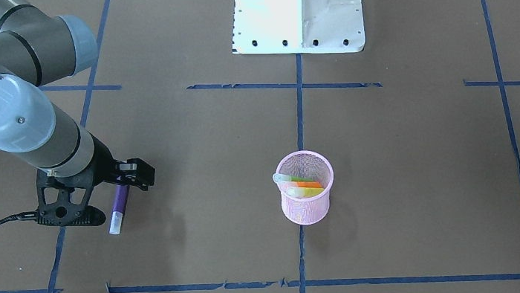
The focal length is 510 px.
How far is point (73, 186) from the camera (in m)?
0.679
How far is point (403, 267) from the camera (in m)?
0.850
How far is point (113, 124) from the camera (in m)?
0.938
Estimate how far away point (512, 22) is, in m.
1.082
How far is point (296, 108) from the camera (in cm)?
97.2
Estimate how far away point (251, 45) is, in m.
1.016
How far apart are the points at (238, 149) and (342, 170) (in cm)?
19.2
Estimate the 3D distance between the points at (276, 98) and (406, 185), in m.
0.300
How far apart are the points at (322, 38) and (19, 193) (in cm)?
62.2
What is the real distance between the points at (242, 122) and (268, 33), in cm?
20.4
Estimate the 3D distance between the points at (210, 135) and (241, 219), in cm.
18.0
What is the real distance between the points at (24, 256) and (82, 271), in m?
0.104
